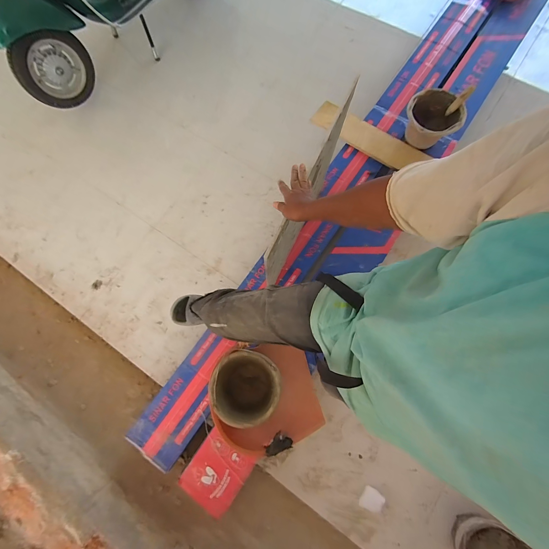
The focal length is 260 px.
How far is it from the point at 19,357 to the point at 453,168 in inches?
73.62

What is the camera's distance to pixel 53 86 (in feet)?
4.949

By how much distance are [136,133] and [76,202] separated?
2.007ft

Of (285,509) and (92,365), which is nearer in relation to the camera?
(285,509)

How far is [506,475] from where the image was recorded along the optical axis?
0.207m

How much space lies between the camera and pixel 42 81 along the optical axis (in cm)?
147.4

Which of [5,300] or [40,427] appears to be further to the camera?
[5,300]

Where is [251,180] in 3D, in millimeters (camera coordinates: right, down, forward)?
(-131, -534, 1495)

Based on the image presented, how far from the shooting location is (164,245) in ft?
4.717

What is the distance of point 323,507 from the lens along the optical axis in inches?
44.47

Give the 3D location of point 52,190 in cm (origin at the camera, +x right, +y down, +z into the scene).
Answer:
(-132.6, -50.0, 157.5)

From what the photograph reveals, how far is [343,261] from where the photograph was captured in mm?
1223

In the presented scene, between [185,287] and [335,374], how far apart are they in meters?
1.102

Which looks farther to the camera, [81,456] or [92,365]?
[92,365]

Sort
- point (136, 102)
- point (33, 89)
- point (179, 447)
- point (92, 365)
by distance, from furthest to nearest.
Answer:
point (136, 102) → point (33, 89) → point (92, 365) → point (179, 447)

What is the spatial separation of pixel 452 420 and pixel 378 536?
1303 millimetres

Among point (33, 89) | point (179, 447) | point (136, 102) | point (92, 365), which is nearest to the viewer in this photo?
point (179, 447)

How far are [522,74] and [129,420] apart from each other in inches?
113.58

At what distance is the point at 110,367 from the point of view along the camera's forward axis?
131.5 centimetres

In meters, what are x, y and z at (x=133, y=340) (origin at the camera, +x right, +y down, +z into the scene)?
(-0.705, 0.328, 1.321)

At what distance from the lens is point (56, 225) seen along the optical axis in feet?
4.884

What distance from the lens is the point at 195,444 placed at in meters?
1.222

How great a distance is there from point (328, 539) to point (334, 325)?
4.107 ft
